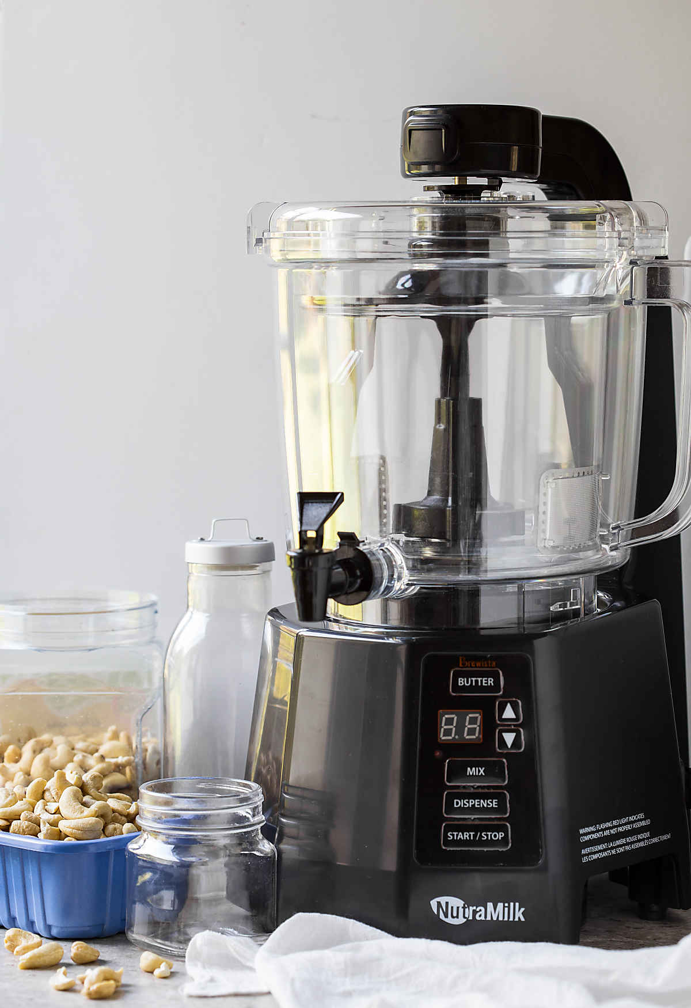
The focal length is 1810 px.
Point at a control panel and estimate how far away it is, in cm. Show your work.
Pixel: (478, 762)
Endpoints: (475, 655), (478, 865)
Size in pixels = √((478 − 475)² + (865 − 655)²) = 210 px
Real size ≈ 10.6 cm
Distance = focal length × real size ÷ size in pixels = 1810 × 10.6 ÷ 210 = 91.4 cm
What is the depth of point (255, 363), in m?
1.197
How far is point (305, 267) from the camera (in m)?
0.976
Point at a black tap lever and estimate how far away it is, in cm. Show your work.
Pixel: (325, 563)
Endpoints: (316, 491), (325, 617)
Size in pixels = √((325 − 316)² + (617 − 491)²) = 126 px
Real size ≈ 6.2 cm
Distance = focal length × real size ÷ size in pixels = 1810 × 6.2 ÷ 126 = 89.1 cm
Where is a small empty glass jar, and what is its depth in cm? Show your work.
Pixel: (198, 864)
Endpoints: (180, 955), (216, 777)
Size in pixels = √((216 − 180)² + (955 − 777)²) = 182 px
Real size ≈ 9.5 cm
Distance = focal length × real size ÷ size in pixels = 1810 × 9.5 ÷ 182 = 94.5 cm
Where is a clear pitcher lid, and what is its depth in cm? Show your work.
Pixel: (459, 230)
Endpoints: (248, 230), (665, 227)
Size in pixels = √((665 − 248)² + (230 − 227)²) = 417 px
Real size ≈ 21.8 cm
Distance = focal length × real size ÷ size in pixels = 1810 × 21.8 ÷ 417 = 94.6 cm
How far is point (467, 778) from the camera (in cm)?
91.2
